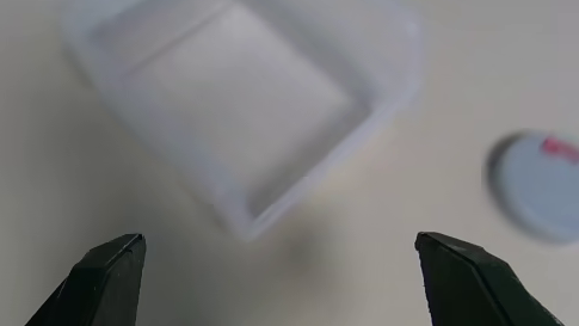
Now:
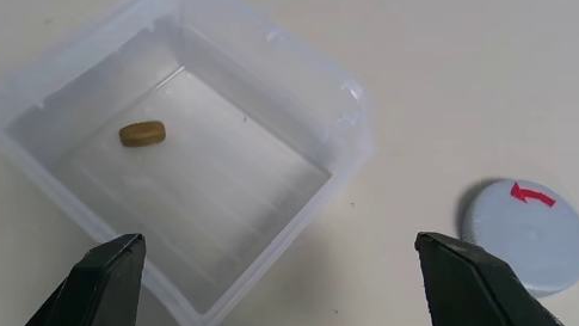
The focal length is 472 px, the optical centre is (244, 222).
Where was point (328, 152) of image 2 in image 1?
[369, 93]
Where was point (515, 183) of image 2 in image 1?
[545, 138]
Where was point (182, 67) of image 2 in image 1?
[235, 3]
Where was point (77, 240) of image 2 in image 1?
[129, 153]
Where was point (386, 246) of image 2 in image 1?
[415, 185]
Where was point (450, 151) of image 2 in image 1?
[487, 102]
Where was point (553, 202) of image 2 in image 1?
out of view
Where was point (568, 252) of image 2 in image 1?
out of view
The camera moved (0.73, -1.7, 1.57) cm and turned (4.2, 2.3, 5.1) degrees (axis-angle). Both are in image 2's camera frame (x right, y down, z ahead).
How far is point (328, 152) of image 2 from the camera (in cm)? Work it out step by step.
Match in image 1: (369, 93)
Lens distortion: small
Without the rotation = (369, 93) rotated by (-4.2, -2.3, -5.1) degrees = (337, 121)
Shift in y = 121 - 152 = -31 px
Pixels from centre = 121 - 222 = -101 px
Depth = (focal length × move down - pixels from centre × move ahead) / shift = (472 × (-1.7) - (-101) × 1.57) / (-31) = (-802.4 - (-158.57)) / (-31) = -643.83 / (-31) = 20.8 cm
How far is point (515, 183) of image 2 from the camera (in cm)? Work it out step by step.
Match in image 1: (545, 138)
Lens distortion: small
Without the rotation = (545, 138) rotated by (-4.2, -2.3, -5.1) degrees = (509, 150)
Shift in y = 150 - 183 = -33 px
Pixels from centre = 150 - 222 = -72 px
Depth = (focal length × move down - pixels from centre × move ahead) / shift = (472 × (-1.7) - (-72) × 1.57) / (-33) = (-802.4 - (-113.04)) / (-33) = -689.36 / (-33) = 20.9 cm
